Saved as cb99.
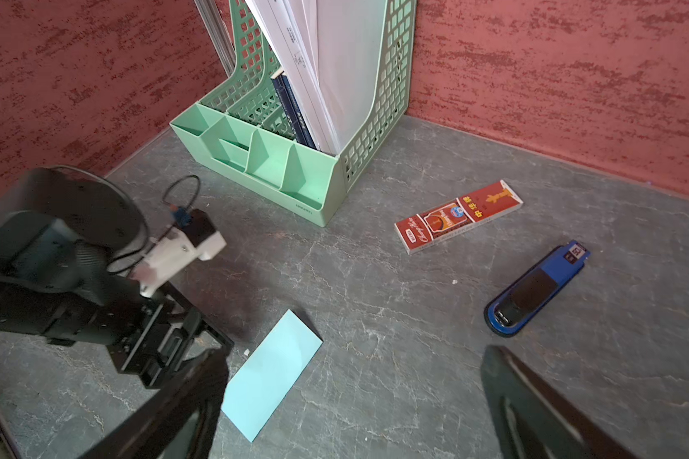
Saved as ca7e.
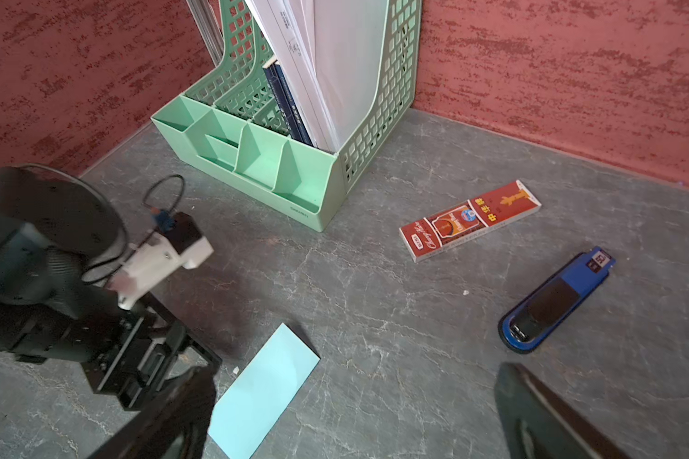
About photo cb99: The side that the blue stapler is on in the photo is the right.
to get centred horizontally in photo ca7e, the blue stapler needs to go left.
